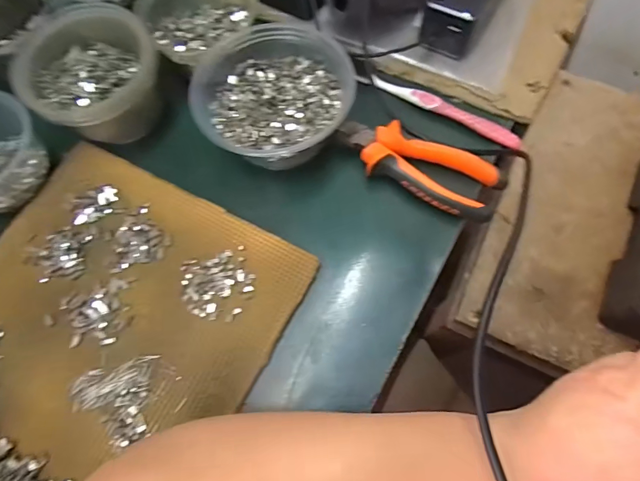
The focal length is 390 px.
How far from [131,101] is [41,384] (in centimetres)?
24.2

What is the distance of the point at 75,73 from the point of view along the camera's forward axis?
1.123 feet

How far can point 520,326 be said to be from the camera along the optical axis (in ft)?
1.07

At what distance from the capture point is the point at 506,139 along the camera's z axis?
1.175 ft

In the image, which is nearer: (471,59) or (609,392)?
(609,392)

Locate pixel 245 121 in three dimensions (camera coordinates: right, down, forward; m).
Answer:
(-0.066, -0.105, 0.343)

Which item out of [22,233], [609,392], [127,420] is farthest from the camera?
[22,233]

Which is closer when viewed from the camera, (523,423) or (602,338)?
(523,423)

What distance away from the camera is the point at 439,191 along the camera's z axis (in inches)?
12.94

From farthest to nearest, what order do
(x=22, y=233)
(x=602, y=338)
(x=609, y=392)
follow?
(x=22, y=233) > (x=602, y=338) > (x=609, y=392)

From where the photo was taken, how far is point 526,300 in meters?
0.33

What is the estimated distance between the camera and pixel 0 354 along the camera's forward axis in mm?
310

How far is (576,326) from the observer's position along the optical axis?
324mm

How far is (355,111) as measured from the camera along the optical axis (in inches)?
14.86

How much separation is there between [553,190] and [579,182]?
2.6 cm

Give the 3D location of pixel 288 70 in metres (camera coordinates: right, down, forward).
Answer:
(-0.030, -0.160, 0.368)

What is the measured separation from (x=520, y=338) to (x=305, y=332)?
17.9cm

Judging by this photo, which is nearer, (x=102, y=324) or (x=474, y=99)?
(x=102, y=324)

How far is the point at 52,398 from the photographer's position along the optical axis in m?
0.30

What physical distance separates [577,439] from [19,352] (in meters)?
0.39

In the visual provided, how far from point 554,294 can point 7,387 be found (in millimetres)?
453

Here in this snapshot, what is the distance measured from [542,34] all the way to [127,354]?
0.49m

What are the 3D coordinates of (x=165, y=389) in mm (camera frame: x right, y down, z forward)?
(-117, 113, 296)
